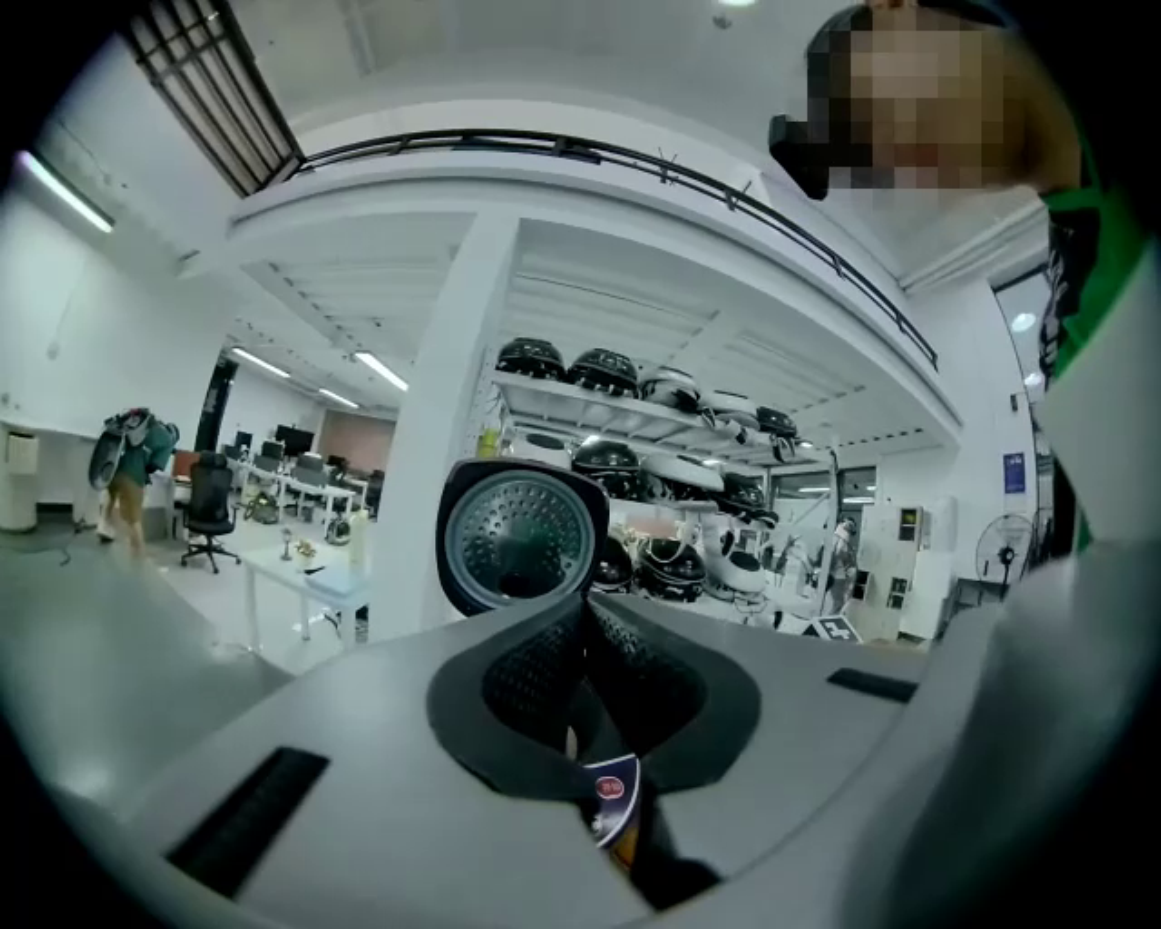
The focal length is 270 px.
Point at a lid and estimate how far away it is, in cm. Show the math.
Location: (521, 536)
Edge pixels: (435, 540), (606, 529)
Span in the image = √((606 - 435)² + (540 - 529)²) = 171 px
Physical span ≈ 26.7 cm
Distance from the camera = focal length · physical span / span in the image = 270 · 26.7 / 171 = 42.2 cm
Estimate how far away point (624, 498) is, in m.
1.11
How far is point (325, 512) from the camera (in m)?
3.41
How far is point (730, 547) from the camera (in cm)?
111.9
